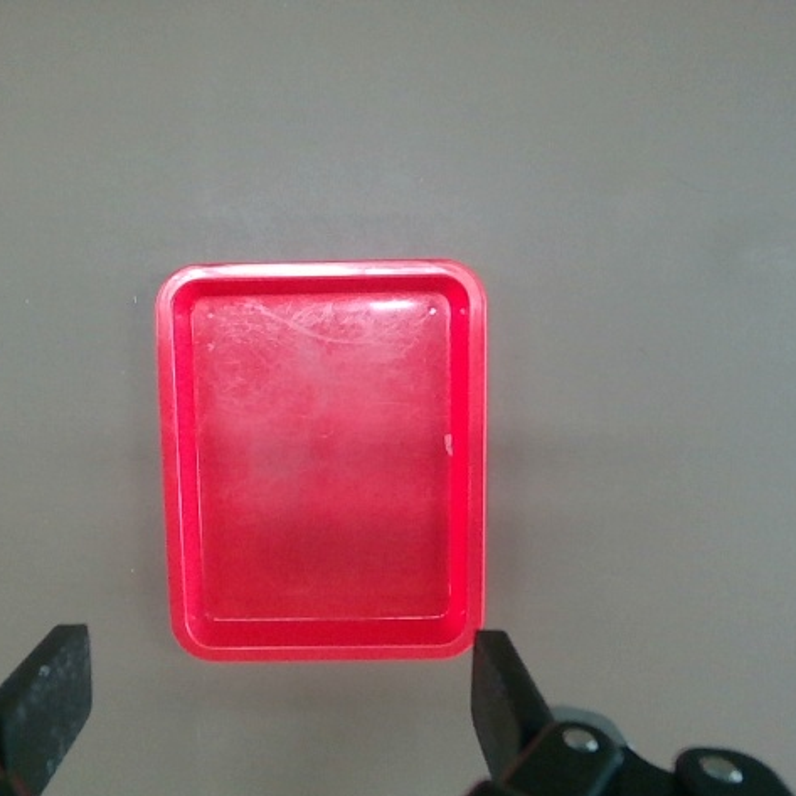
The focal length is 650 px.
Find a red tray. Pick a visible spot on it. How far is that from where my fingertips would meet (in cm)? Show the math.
Where the fingertips would meet: pixel (287, 643), depth ≈ 16.4 cm
Red tray: pixel (320, 386), depth ≈ 55.6 cm
Forward = object depth - fingertip depth = 55.6 - 16.4 = 39.2 cm
Right of the fingertips ≈ 0.2 cm
Down from the fingertips ≈ -7.7 cm
Total distance = sqrt(forward^2 + right^2 + down^2) = sqrt(39.2^2 + 0.2^2 + (-7.7)^2) = 39.9 cm
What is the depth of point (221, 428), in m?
0.561
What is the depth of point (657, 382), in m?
0.551
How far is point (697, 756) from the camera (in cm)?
9.8
